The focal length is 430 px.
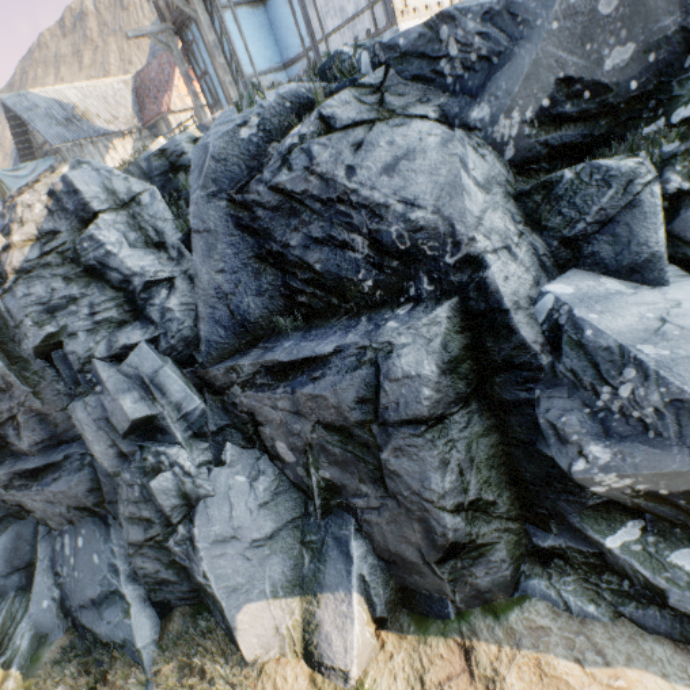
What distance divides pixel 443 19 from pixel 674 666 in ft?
30.2

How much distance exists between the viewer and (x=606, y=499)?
6.08m

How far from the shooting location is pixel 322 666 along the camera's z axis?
6376 millimetres

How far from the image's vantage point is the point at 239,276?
7.45 meters

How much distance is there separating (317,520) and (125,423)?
140 inches

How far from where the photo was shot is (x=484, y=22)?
584 centimetres

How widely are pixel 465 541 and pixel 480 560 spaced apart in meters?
0.58

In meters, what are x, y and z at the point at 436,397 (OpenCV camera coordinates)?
(1.21, 0.70, 5.68)

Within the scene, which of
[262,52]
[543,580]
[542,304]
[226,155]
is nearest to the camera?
[542,304]

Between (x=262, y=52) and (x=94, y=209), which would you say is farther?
(x=262, y=52)

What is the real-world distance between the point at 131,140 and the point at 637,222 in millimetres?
27245

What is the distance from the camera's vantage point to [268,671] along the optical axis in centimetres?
644

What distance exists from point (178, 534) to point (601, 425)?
6664 mm

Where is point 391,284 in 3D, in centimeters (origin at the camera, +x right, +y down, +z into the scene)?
(68, -86, 637)

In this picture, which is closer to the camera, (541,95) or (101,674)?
(541,95)

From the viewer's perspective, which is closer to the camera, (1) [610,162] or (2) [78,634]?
(1) [610,162]

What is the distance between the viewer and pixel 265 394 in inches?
270

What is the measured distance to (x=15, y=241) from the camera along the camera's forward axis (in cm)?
775

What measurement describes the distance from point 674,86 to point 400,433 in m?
5.91

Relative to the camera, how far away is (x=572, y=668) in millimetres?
5732

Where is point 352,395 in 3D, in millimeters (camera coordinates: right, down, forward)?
(106, 717, 5976)

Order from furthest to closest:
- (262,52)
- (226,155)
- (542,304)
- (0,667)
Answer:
(262,52), (0,667), (226,155), (542,304)

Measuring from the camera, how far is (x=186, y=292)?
308 inches
